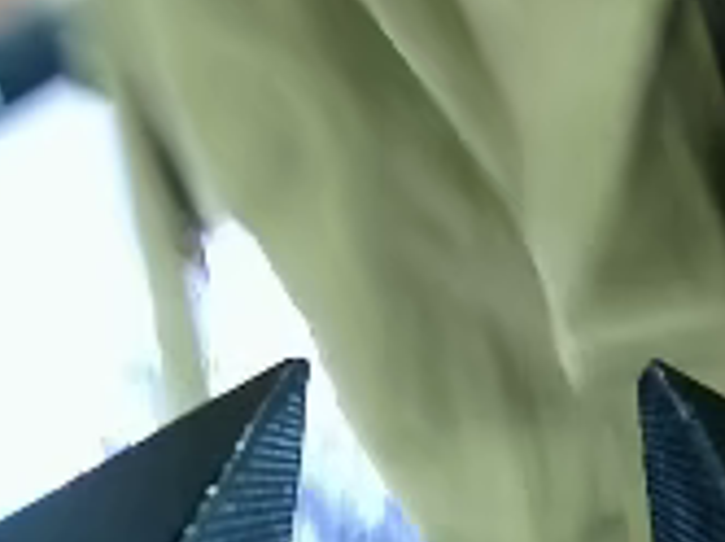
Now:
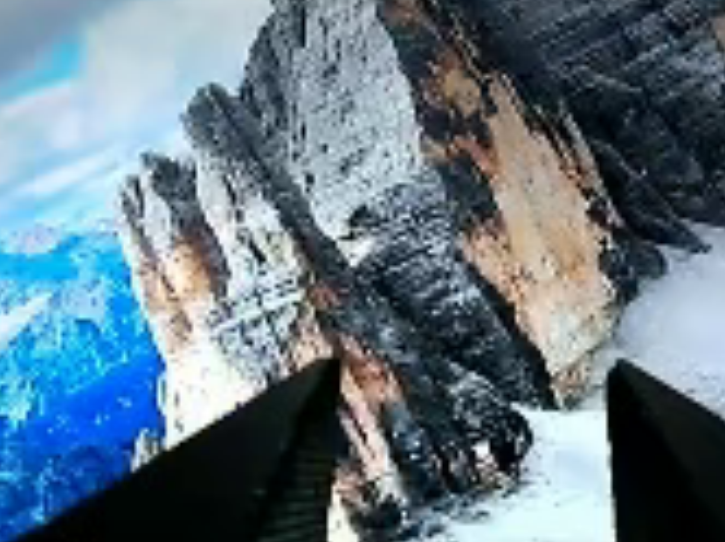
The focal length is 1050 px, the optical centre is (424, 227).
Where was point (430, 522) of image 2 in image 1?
out of view
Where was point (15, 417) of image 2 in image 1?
out of view
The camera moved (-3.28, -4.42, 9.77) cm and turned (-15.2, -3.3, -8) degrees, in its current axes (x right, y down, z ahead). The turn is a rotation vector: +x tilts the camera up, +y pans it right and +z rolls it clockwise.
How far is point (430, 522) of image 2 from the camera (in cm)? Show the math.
Same point in image 1: out of view, so can't triangulate
Depth ≈ 55.3 cm
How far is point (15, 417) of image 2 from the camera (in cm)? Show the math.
Same point in image 1: out of view, so can't triangulate
Depth ≈ 61.8 cm
